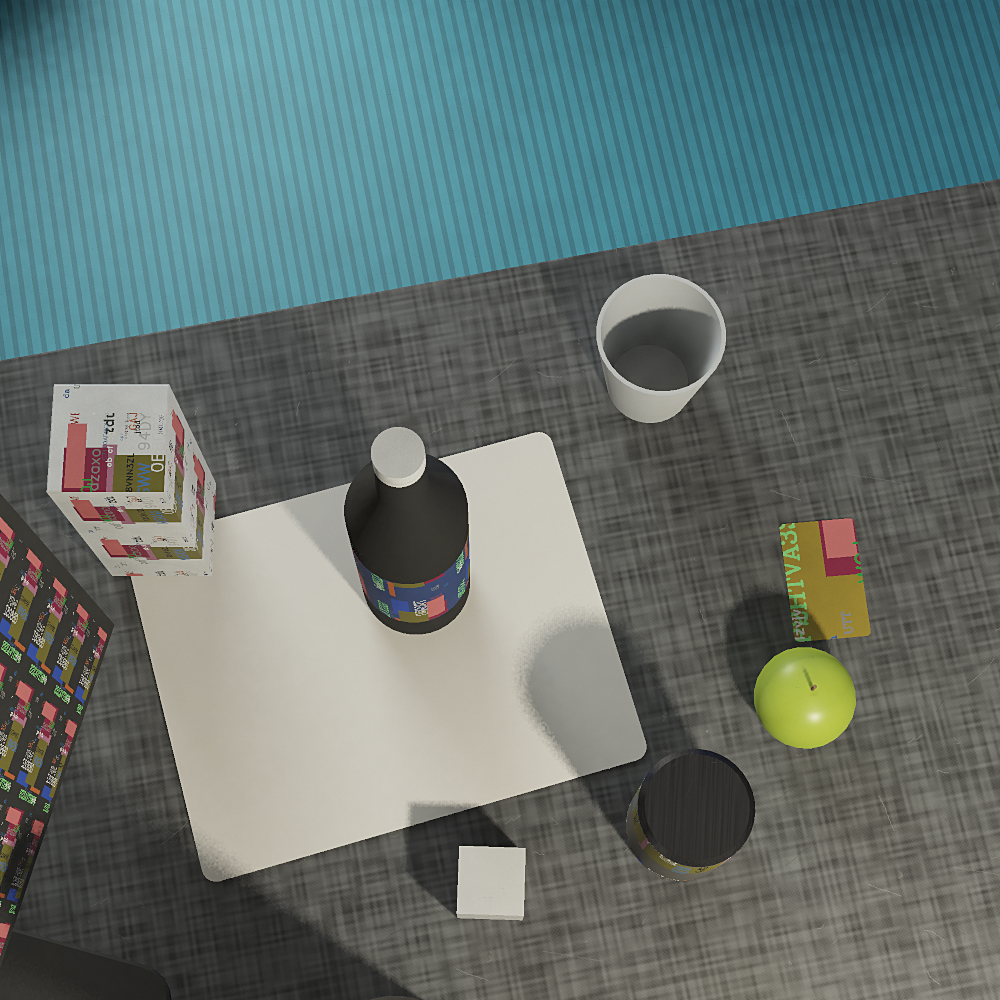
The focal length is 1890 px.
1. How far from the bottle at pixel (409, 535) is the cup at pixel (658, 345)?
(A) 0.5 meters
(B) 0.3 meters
B
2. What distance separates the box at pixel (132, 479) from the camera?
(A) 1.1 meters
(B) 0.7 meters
A
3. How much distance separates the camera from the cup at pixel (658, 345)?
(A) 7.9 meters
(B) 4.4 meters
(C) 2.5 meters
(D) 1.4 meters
D
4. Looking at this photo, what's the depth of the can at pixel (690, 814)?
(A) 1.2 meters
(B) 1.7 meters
A
